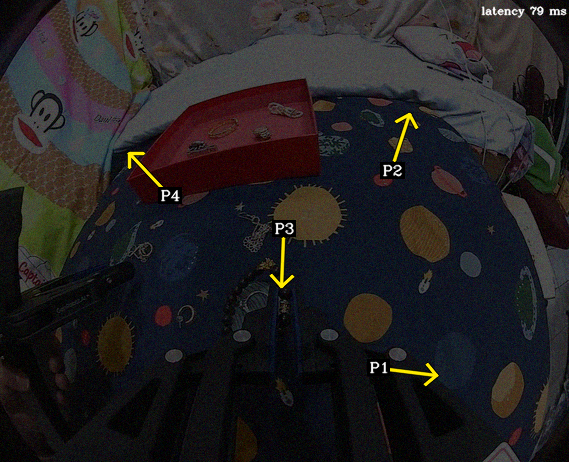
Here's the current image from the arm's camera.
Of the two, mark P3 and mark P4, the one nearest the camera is mark P3.
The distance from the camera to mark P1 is 0.10 meters.
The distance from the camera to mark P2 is 0.29 meters.
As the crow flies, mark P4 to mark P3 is 0.57 meters.
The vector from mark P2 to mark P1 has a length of 0.38 meters.
